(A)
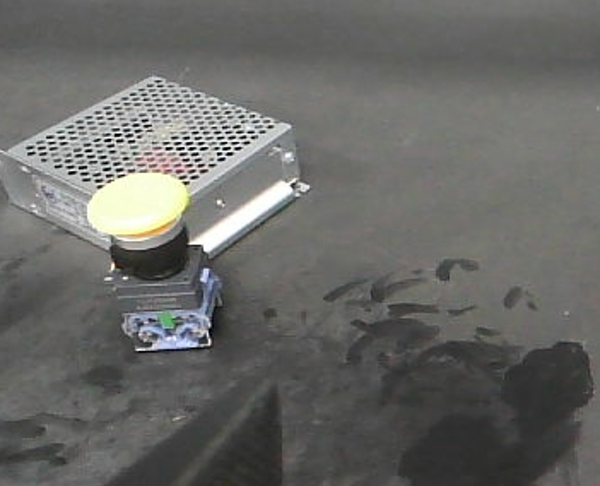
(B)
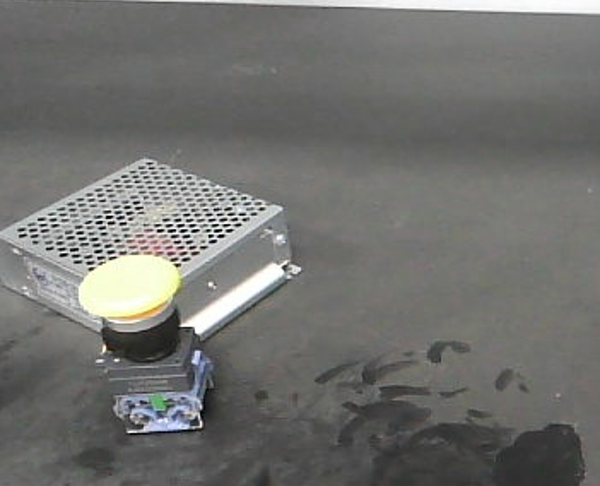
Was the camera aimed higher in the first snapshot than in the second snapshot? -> No
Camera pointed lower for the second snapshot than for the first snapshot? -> No
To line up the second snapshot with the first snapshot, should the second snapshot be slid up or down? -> Up
